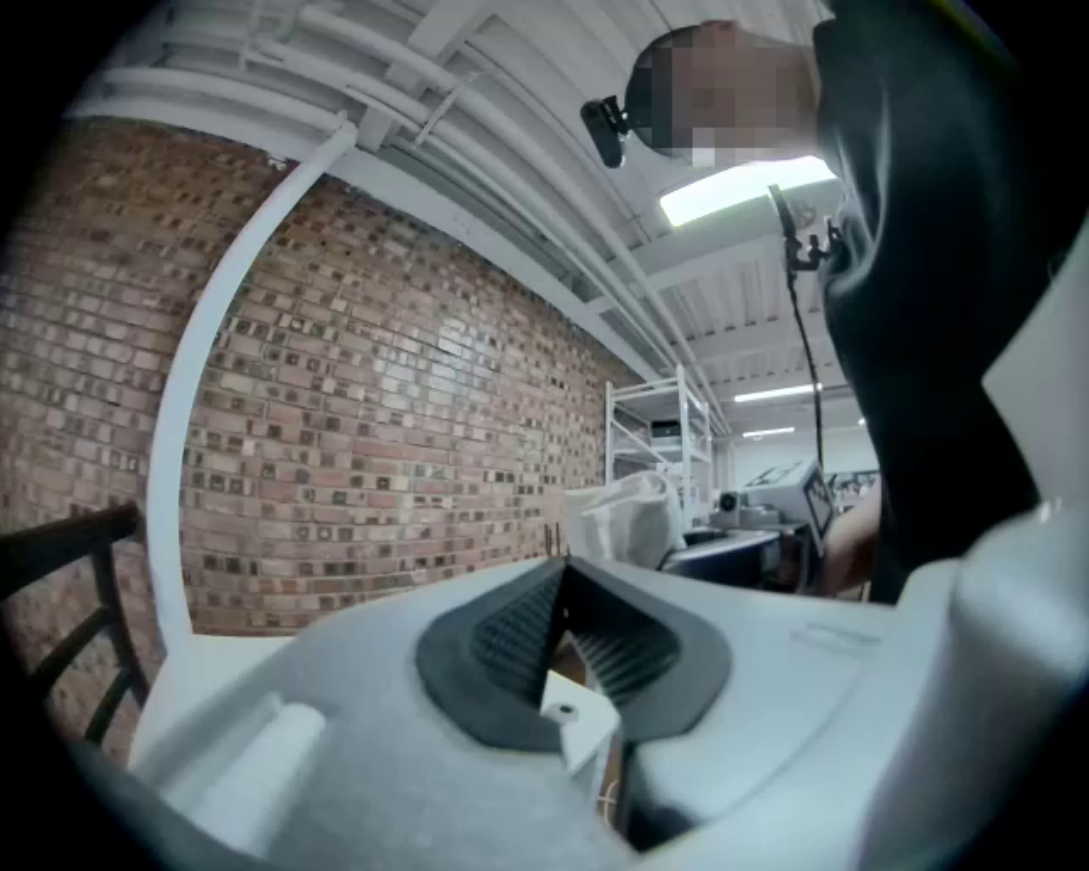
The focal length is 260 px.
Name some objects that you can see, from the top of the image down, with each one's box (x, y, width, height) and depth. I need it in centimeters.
- white metal shelf: [606, 366, 109, 163], 219.9 cm
- white fabric bag: [563, 471, 123, 97], 13.4 cm

